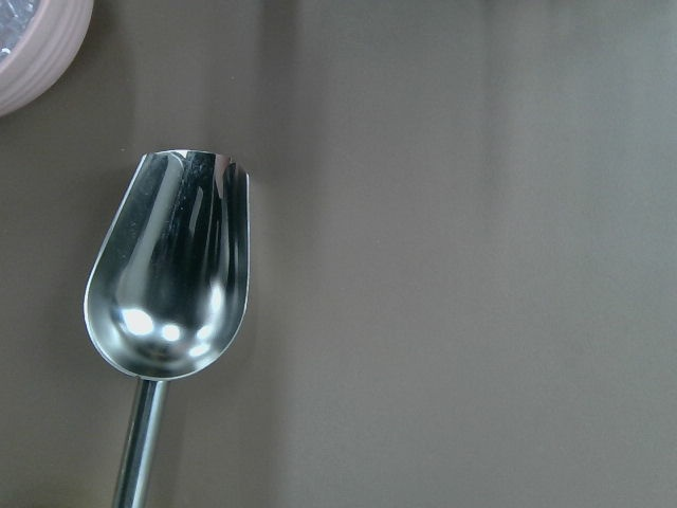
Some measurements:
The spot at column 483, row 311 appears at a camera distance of 33 cm.
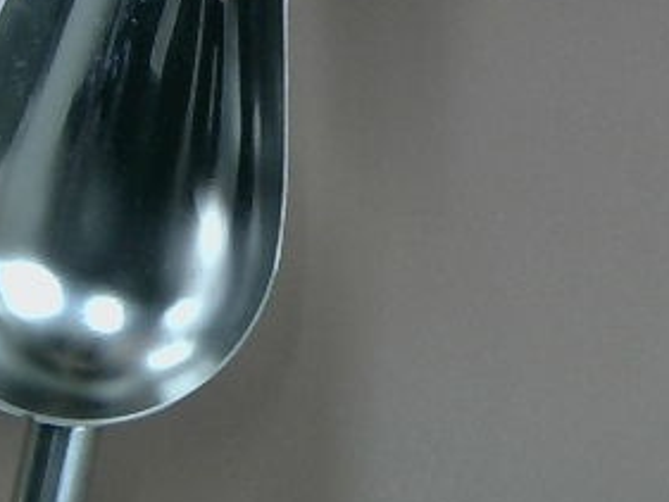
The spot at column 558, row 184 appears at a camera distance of 32 cm.
